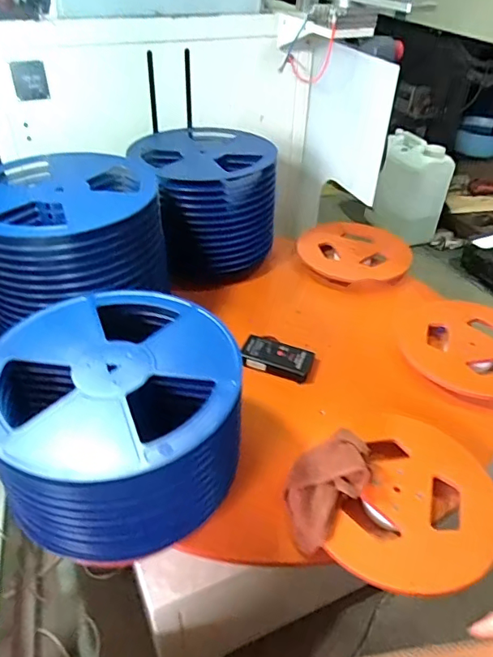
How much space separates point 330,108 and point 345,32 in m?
0.185

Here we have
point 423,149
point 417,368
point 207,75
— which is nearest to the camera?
point 417,368

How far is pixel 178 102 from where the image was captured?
1.168m

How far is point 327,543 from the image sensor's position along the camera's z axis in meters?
0.632

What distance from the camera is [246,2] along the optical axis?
3.605 feet

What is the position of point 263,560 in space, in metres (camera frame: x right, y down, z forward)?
(0.022, 0.304, 0.655)

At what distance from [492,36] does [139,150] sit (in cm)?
132.7

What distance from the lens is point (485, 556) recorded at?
0.621 meters

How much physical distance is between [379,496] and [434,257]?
153.1cm

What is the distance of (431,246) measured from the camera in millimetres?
2068

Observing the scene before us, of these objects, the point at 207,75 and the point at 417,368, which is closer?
the point at 417,368

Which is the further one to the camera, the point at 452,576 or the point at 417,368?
the point at 417,368

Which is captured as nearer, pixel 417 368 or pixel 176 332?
pixel 176 332

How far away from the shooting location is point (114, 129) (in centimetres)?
111.1

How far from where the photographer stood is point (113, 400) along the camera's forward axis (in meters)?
0.595

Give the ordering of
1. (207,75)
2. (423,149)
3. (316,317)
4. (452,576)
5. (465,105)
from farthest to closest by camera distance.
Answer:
(465,105) > (423,149) > (207,75) > (316,317) > (452,576)

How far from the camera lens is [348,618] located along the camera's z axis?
3.440ft

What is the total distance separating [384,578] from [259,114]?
1.058m

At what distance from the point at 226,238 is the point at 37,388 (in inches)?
20.21

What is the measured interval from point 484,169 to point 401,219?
54.7 cm

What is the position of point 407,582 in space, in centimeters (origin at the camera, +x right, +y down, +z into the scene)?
(19.2, 30.4, 60.0)

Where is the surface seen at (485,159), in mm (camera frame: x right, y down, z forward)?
(1093, -774, 2296)

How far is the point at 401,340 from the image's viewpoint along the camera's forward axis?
962mm
